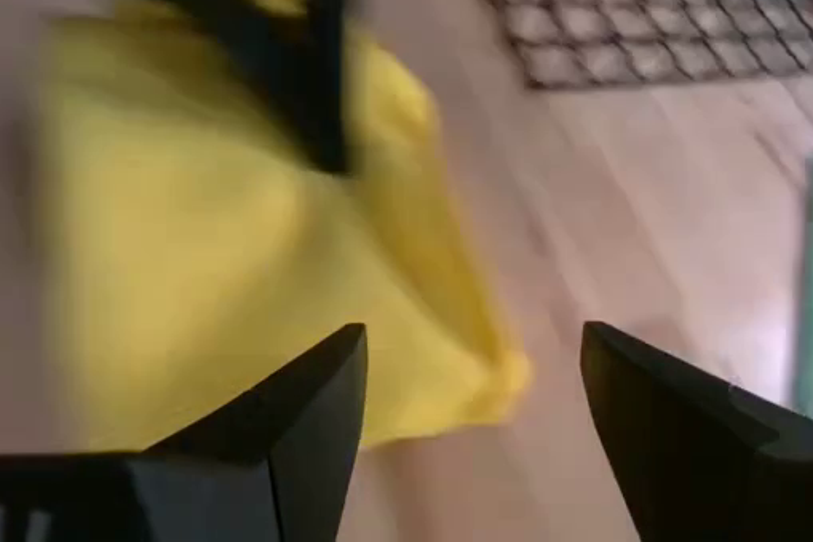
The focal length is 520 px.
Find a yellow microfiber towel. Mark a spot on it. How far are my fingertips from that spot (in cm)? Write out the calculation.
Where the fingertips would meet: at (478, 344), depth ≈ 10.9 cm
Yellow microfiber towel: at (227, 251), depth ≈ 15.4 cm
Forward = object depth − fingertip depth = 15.4 − 10.9 = 4.5 cm
Right of the fingertips ≈ -7.0 cm
Down from the fingertips ≈ -2.0 cm
Total distance = √(forward² + right² + down²) = √(4.5² + (-7.0)² + (-2.0)²) = 8.6 cm
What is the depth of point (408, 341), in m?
0.16
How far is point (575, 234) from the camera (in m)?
0.20
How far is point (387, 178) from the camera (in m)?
0.18
